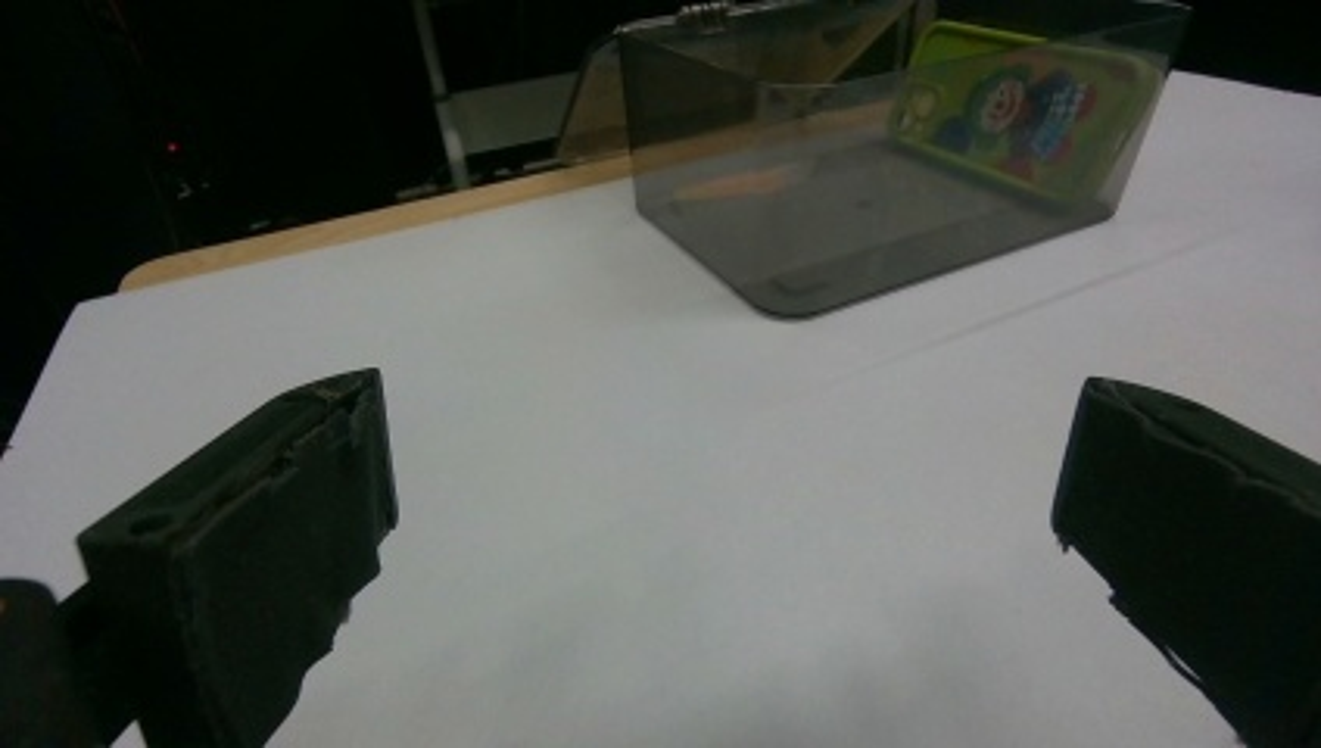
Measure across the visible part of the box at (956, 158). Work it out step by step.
Real span ≈ 25.3 cm
Edge pixels: (634, 158), (1132, 158)
Span in pixels = 1132 - 634 = 498 px
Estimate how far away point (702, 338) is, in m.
0.291
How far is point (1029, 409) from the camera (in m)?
0.242
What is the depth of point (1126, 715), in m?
0.155
